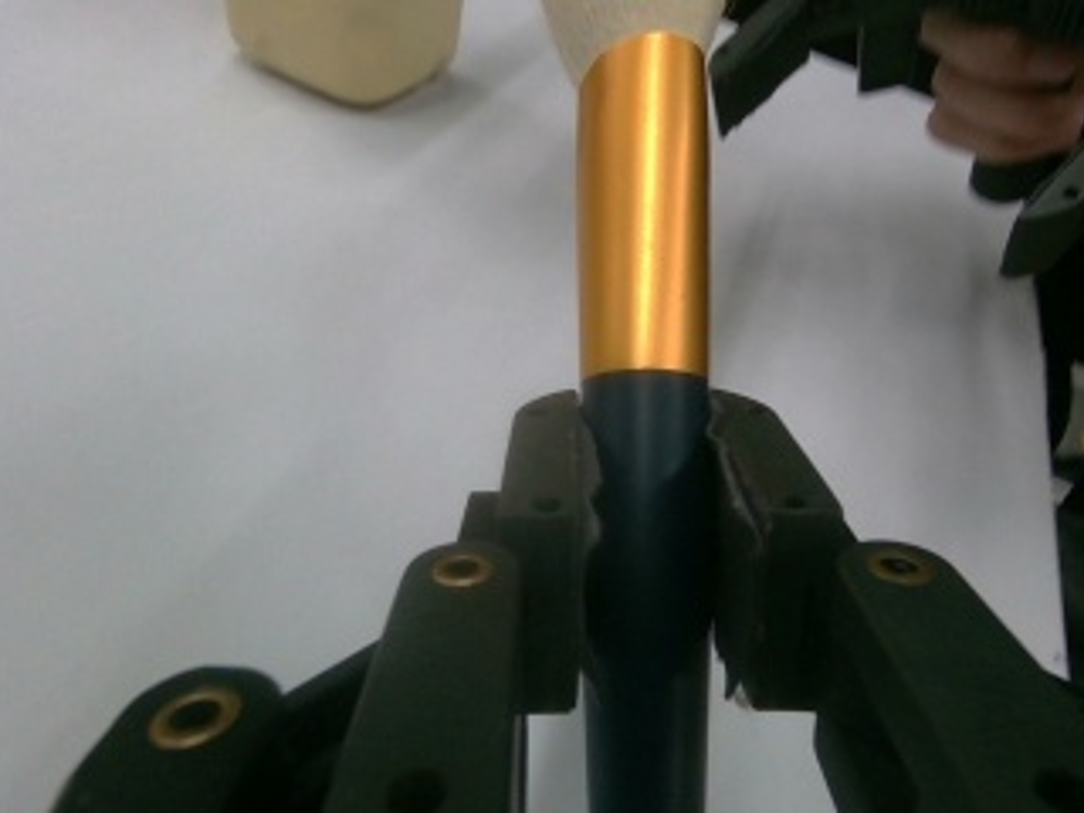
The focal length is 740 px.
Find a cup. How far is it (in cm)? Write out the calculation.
Position in the image: (343, 38)
Edges: (245, 54), (452, 54)
Apparent span = 452 - 245 = 207 px
Physical span ≈ 8.9 cm
Depth = focal length * physical span / apparent span = 740 * 8.9 / 207 = 31.8 cm
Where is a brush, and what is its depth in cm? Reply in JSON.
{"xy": [641, 218], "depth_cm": 8.5}
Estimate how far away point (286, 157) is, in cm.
28.1
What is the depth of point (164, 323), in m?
0.21
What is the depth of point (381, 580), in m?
0.17
